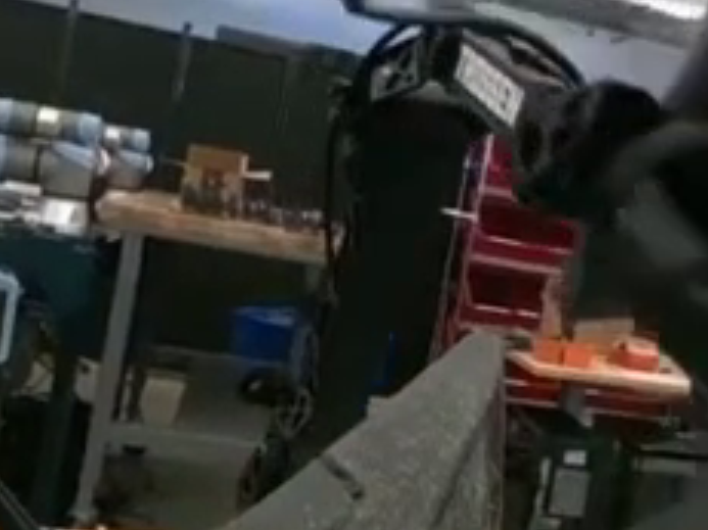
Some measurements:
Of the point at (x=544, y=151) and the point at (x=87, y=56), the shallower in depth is the point at (x=544, y=151).
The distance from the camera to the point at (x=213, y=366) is 11.9 feet.
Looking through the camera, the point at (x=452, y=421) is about 0.3 feet away.
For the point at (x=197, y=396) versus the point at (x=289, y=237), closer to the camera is the point at (x=289, y=237).
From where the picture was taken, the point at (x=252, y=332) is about 12.0 feet away.
